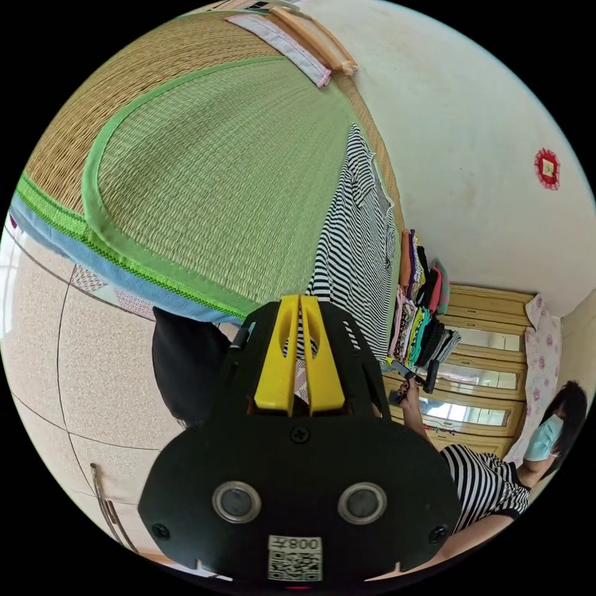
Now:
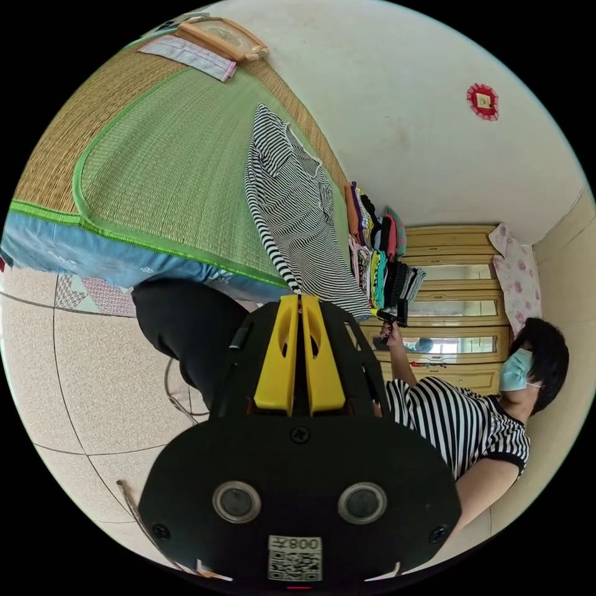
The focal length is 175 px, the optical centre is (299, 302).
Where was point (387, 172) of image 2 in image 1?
[446, 226]
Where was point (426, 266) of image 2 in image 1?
[460, 328]
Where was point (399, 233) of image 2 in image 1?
[444, 289]
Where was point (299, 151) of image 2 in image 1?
[378, 186]
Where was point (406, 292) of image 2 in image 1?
[438, 353]
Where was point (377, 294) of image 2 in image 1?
[413, 355]
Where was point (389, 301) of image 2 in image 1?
[419, 360]
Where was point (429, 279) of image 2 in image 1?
[461, 342]
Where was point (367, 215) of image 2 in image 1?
[421, 268]
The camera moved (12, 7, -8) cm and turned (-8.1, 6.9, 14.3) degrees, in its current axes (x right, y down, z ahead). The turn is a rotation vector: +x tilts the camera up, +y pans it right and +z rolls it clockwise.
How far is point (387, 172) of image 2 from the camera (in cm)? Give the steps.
Same point in image 1: (446, 226)
Lens distortion: too large to triangulate
Depth by eye ~ 114.3 cm
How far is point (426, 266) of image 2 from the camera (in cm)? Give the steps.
Same point in image 1: (460, 328)
Lens distortion: too large to triangulate
Depth by eye ~ 173.9 cm
